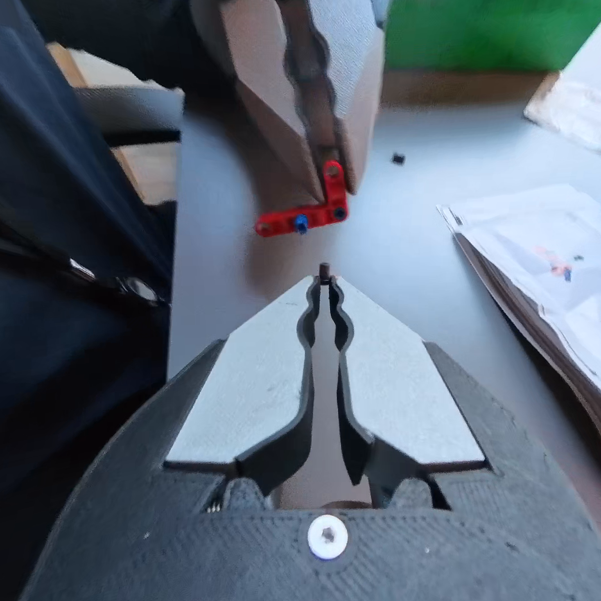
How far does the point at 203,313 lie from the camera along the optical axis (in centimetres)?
18.8

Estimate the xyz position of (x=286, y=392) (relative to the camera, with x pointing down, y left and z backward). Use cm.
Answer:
(2.2, 0.3, -7.9)

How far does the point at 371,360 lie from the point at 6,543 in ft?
0.811

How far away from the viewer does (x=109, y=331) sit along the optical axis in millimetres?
222

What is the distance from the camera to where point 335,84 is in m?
0.129

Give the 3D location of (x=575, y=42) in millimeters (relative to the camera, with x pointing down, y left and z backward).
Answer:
(-257, -278, -317)

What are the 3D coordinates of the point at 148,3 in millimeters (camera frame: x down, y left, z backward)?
(-214, 107, -257)

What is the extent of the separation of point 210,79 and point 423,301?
0.251m

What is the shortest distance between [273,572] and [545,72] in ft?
1.637

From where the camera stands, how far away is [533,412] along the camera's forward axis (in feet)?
0.538

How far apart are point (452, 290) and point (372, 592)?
0.613 ft

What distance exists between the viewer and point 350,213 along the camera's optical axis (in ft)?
0.758

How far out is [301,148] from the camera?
13.1 centimetres

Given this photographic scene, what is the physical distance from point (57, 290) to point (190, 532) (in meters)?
0.191

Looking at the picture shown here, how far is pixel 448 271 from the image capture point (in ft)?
0.685

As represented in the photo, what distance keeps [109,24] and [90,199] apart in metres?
0.148

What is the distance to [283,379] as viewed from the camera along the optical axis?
0.083 m

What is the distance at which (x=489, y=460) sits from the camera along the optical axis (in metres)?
0.061
